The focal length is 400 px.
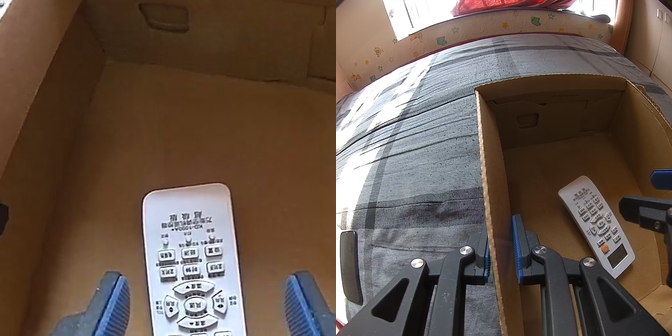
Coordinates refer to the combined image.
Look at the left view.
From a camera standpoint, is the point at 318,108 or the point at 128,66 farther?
the point at 128,66

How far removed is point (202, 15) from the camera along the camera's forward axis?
210 millimetres

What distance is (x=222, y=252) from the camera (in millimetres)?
192

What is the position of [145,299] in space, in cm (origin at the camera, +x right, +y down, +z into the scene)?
(-1.4, 7.4, 21.5)

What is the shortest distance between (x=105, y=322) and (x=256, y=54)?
184 millimetres

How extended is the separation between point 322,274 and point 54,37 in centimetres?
19.2

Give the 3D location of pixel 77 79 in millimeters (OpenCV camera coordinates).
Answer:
(-57, -55, 240)

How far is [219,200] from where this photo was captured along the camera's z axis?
20.1 centimetres

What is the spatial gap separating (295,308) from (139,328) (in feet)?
0.431

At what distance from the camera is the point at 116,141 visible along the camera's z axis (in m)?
0.252

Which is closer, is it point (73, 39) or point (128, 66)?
point (73, 39)

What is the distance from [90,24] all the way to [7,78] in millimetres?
81

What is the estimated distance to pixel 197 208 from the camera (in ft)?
0.662

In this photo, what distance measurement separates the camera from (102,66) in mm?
272

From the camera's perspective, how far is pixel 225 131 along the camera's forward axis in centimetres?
24.0

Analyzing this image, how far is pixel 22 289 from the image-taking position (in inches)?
8.78

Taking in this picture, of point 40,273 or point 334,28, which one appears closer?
point 334,28
